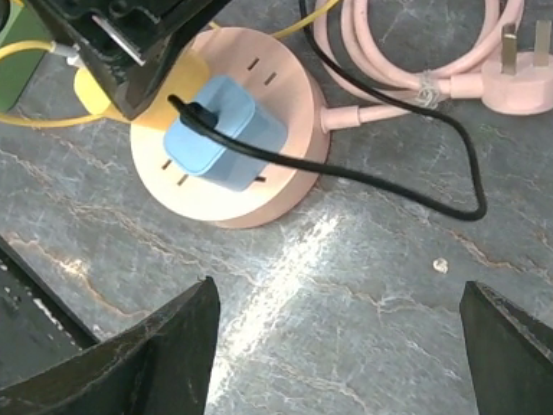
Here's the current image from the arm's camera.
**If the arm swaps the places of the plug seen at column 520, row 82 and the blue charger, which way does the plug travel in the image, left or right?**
left

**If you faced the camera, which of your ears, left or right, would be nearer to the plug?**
left

